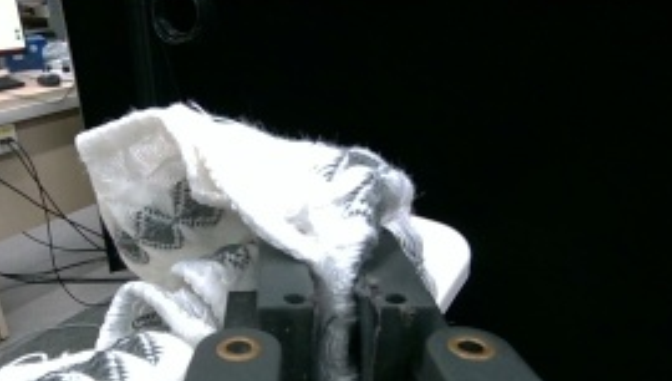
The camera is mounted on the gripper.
Query: which one closer to camera, the spot at <396, 58> or the spot at <16, 285>?
Result: spot at <396, 58>
Query: What distance is there between the spot at <202, 31> and the spot at <489, 215> in feet? No need to be exact. Just the number.
Result: 3
Query: How far is the spot at <95, 270> from where the picture was taken in feet? No need to be exact. Just the number.
Result: 6
